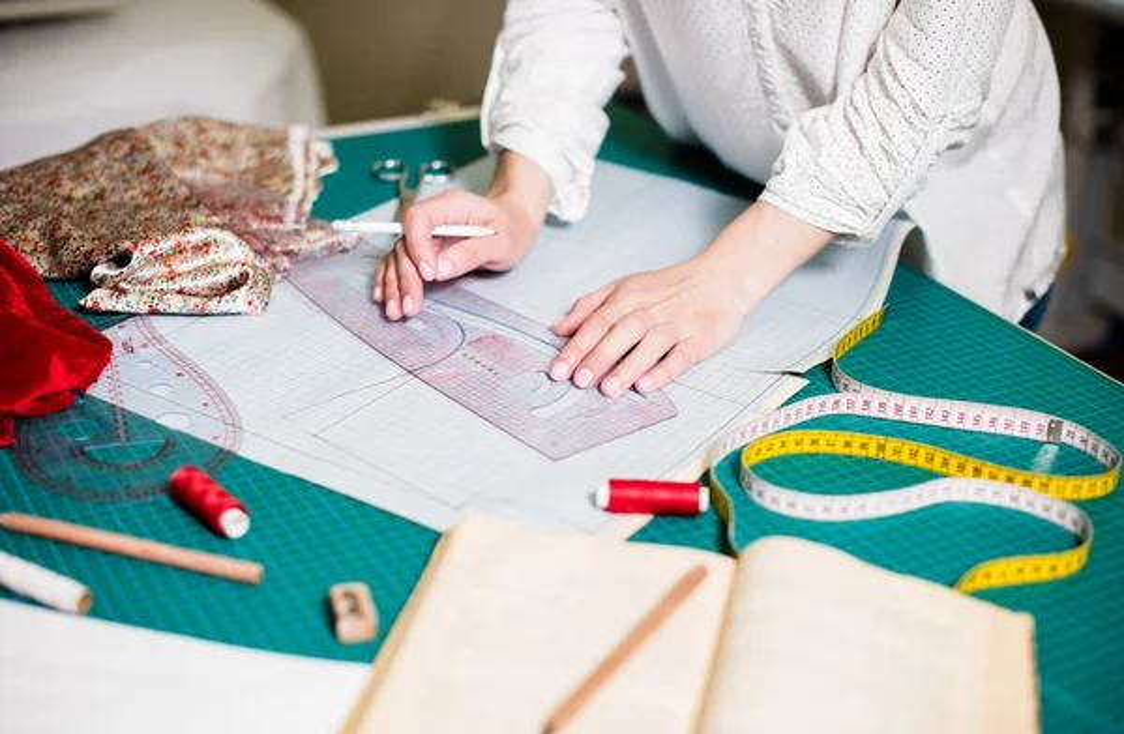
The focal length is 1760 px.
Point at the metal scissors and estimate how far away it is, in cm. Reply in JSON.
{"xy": [403, 178], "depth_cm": 151.8}
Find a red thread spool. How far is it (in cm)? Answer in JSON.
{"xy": [652, 497], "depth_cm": 110.1}
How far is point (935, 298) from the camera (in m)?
1.365
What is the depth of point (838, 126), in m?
1.290
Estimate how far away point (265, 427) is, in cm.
117.9
